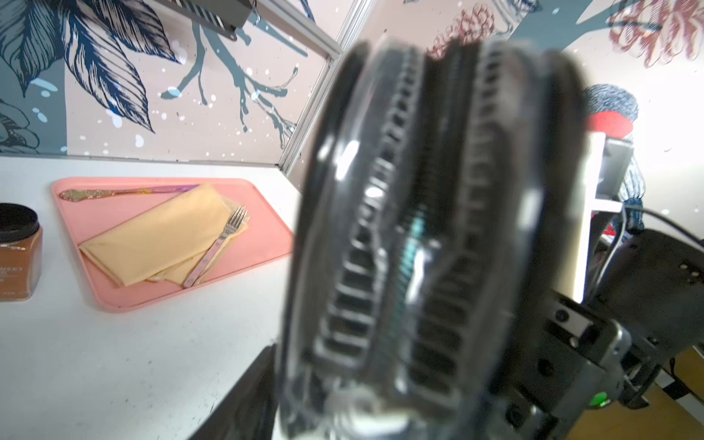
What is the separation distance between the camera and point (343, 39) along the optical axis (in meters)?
0.767

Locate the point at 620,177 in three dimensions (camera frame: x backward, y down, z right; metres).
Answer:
(-0.130, -0.018, 0.143)

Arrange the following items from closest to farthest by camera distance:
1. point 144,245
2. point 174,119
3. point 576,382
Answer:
point 576,382 < point 144,245 < point 174,119

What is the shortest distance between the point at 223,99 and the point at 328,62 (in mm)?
353

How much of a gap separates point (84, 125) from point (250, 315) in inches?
18.82

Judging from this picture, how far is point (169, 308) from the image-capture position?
373mm

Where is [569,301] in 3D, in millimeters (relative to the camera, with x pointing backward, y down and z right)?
(-122, 40, 109)

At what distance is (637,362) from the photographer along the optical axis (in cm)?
15.7

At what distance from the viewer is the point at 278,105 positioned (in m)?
0.787

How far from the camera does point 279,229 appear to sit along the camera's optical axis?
645 millimetres

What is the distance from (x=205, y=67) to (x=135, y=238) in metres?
0.396

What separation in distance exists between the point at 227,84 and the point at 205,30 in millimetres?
120

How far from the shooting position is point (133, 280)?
35.3 centimetres

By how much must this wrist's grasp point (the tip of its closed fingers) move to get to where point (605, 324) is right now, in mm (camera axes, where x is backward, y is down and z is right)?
(-14, -5, 112)

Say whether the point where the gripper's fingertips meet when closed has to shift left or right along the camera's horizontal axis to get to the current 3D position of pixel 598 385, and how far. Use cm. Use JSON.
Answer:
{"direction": "right", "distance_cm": 10.4}

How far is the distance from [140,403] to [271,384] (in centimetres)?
33.1

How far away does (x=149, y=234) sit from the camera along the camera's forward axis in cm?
42.5

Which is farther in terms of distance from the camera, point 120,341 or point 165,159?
point 165,159

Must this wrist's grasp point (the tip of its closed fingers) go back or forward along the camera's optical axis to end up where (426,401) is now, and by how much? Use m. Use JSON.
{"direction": "back", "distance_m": 0.048}

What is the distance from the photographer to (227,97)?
0.654m

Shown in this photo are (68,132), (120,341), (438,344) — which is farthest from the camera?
(68,132)

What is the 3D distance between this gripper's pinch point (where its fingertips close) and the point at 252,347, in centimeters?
37.3

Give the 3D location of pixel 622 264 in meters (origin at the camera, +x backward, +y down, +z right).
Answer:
(-0.160, 0.030, 0.177)

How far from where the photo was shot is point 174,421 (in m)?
0.289

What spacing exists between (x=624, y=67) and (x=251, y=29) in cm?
79.2

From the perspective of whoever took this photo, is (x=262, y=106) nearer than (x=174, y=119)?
No

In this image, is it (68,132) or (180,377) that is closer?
(180,377)
